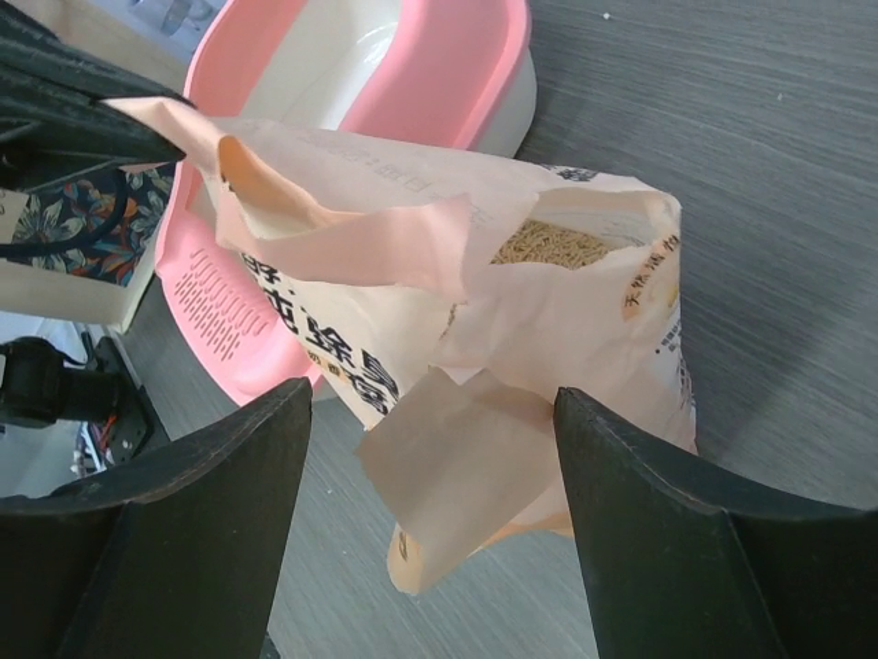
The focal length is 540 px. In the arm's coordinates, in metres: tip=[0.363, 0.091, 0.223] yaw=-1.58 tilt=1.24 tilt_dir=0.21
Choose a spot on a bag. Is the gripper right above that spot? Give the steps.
Bag: pixel (382, 260)
Where the gripper would land: (430, 393)
Error right in the image ≈ 0.012 m (measured parallel to the ground, though from here the point appears left of the landing spot)
Error up in the image ≈ 0.023 m
Image right, in the arm's axes = (cos(yaw), sin(yaw)) = (cos(-1.58), sin(-1.58)) = (-0.009, -1.000)
Image up, in the arm's axes = (-sin(yaw), cos(yaw)) = (1.000, -0.009)
Move = error right * image right + error up * image up = 0.012 * (-0.009, -1.000) + 0.023 * (1.000, -0.009) = (0.023, -0.012) m
Target = tip + move = (0.363, 0.091) + (0.023, -0.012) = (0.386, 0.079) m
Distance to move = sqrt(0.023^2 + (-0.012)^2) = 0.026 m
Lined up (within 0.02 m)? 0.026 >= 0.02, so no
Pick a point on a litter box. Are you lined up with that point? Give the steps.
Litter box: pixel (428, 72)
Where the gripper would land: (430, 393)
Error right in the image ≈ -0.061 m
Error up in the image ≈ 0.207 m
Image right, in the arm's axes = (cos(yaw), sin(yaw)) = (cos(-1.58), sin(-1.58)) = (-0.009, -1.000)
Image up, in the arm's axes = (-sin(yaw), cos(yaw)) = (1.000, -0.009)
Move = error right * image right + error up * image up = -0.061 * (-0.009, -1.000) + 0.207 * (1.000, -0.009) = (0.208, 0.059) m
Target = tip + move = (0.363, 0.091) + (0.208, 0.059) = (0.571, 0.150) m
Distance to move = sqrt(0.208^2 + 0.059^2) = 0.216 m
Lined up (within 0.02 m)? 0.216 >= 0.02, so no
